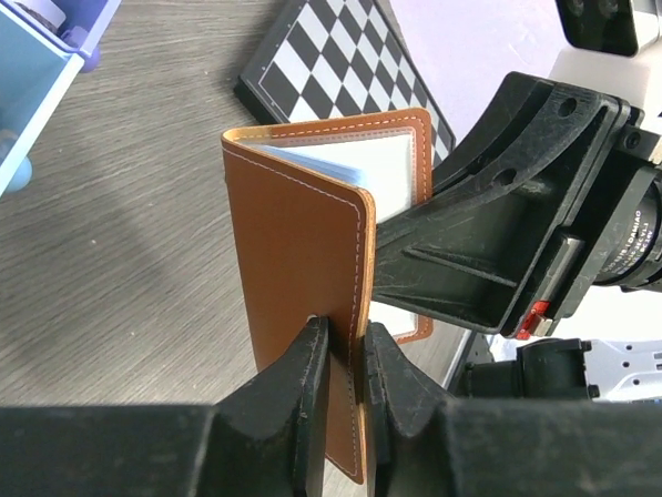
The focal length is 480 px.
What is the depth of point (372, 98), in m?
0.515
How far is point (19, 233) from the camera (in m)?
0.224
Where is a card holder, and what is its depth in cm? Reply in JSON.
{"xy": [304, 213], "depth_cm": 13.1}
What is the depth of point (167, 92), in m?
0.315
